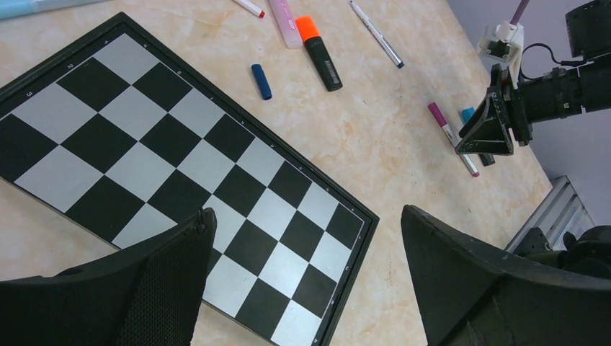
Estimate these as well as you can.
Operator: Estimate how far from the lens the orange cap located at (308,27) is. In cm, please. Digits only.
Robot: 41.0
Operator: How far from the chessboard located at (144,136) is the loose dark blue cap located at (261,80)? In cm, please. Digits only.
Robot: 15.3
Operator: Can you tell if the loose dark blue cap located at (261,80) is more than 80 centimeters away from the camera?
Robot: nope
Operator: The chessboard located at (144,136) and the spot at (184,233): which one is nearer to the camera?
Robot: spot at (184,233)
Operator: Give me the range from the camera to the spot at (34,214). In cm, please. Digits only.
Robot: 23.2
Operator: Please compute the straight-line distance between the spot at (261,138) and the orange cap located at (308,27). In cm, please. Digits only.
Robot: 19.8
